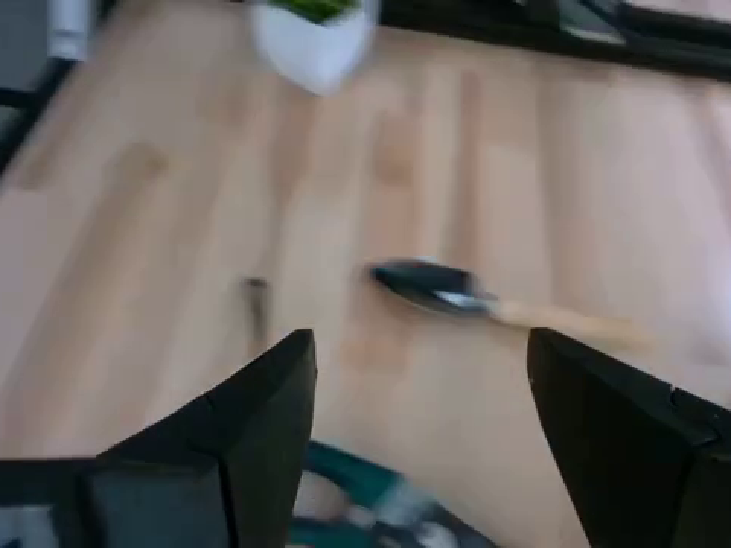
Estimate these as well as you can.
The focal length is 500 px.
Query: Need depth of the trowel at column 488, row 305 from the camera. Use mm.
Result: Maybe 303mm.
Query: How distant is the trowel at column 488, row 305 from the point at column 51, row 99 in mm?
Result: They're about 347mm apart.
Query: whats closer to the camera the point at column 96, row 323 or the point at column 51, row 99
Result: That would be the point at column 96, row 323.
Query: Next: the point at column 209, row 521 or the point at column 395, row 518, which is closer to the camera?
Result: That would be the point at column 209, row 521.
